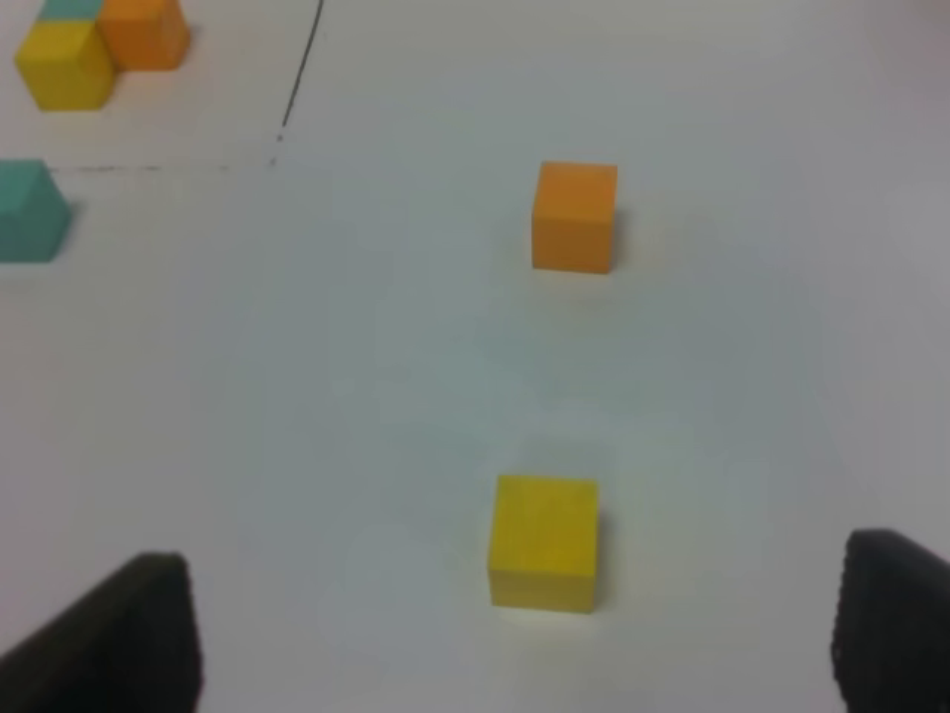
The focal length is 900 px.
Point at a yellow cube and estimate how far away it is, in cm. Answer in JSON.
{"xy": [545, 542], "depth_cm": 31.5}
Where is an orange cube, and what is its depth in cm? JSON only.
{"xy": [575, 219], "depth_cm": 41.1}
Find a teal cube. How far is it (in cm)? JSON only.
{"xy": [30, 213], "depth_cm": 44.7}
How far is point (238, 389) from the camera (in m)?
0.410
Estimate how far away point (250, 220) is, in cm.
47.5
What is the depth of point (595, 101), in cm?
52.1
